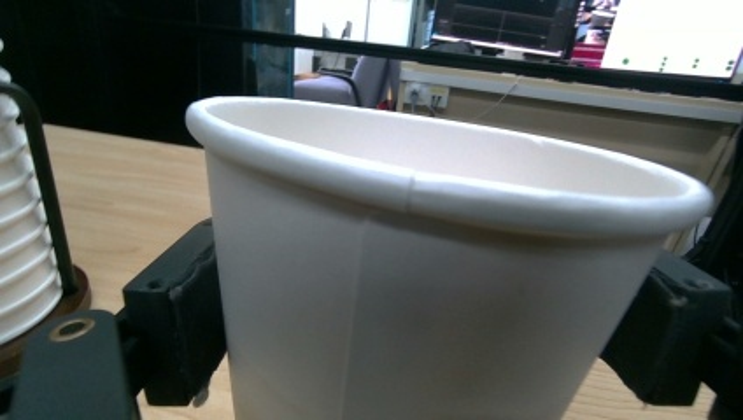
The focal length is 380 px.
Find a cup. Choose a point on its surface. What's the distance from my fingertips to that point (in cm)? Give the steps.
Where the fingertips would meet: at (400, 238), depth ≈ 11.2 cm
Cup: at (438, 289), depth ≈ 4.6 cm
Ahead = object depth - fingertip depth = 4.6 - 11.2 = -6.6 cm
Right of the fingertips ≈ -0.1 cm
Down from the fingertips ≈ 0.1 cm
Total distance = sqrt(ahead^2 + right^2 + down^2) = sqrt((-6.6)^2 + (-0.1)^2 + 0.1^2) = 6.6 cm
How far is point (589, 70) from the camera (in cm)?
103.9
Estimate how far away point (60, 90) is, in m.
1.336
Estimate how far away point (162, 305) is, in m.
0.061
